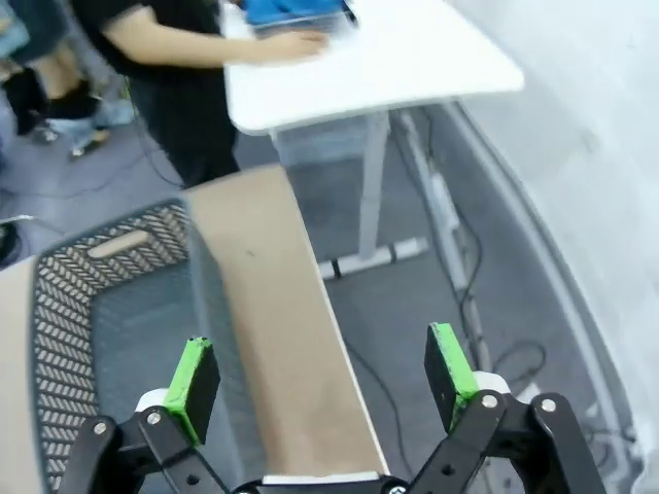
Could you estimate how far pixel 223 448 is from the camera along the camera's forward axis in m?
0.360

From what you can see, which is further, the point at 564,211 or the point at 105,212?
the point at 105,212

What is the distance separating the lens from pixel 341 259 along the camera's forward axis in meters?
1.421

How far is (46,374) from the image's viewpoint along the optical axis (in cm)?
31.3

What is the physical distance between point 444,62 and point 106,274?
70.3 centimetres

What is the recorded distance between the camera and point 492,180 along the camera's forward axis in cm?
158.1

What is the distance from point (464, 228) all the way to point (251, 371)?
127.5cm

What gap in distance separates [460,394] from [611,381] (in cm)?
149.5

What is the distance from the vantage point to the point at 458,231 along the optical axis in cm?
147.1

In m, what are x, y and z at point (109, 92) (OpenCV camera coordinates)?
(-1.567, -1.178, 2.188)

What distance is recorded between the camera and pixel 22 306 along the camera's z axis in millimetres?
463

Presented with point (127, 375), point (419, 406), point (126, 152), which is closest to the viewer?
point (127, 375)

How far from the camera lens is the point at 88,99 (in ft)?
5.643

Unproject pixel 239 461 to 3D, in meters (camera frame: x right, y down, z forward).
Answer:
(-0.068, 0.156, 0.251)

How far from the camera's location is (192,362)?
0.377ft

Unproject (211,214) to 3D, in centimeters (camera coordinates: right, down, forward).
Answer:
(-16.4, -5.9, 50.8)

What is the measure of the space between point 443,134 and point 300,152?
0.711m

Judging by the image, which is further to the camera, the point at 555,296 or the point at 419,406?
the point at 555,296

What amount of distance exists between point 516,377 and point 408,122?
1262 millimetres

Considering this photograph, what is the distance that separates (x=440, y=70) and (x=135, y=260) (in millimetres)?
626

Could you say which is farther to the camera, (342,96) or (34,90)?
(34,90)

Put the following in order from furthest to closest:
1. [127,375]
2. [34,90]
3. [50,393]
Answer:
[34,90] → [127,375] → [50,393]

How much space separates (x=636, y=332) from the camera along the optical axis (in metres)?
0.940
